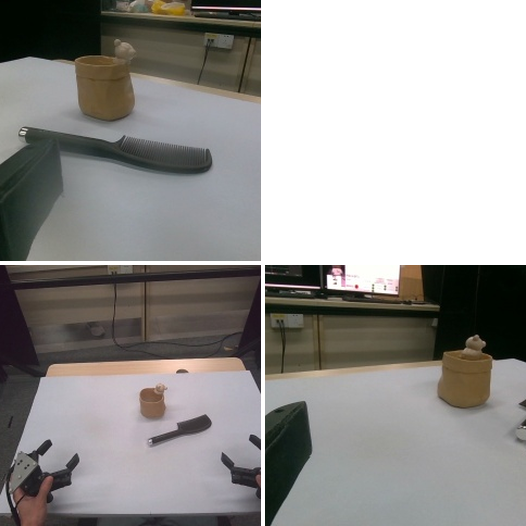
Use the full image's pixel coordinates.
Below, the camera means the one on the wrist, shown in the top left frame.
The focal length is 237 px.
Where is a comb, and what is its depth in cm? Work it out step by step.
Location: (130, 150)
Endpoints: (18, 133), (211, 163)
Apparent size = √((211 - 18)² + (163 - 133)²) = 195 px
True size ≈ 21.7 cm
Distance = focal length · true size / apparent size = 237 · 21.7 / 195 = 26.4 cm
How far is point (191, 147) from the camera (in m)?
0.282
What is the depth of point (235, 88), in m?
1.493
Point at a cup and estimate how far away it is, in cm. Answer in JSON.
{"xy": [104, 88], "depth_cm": 31.5}
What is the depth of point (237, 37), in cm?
136.2
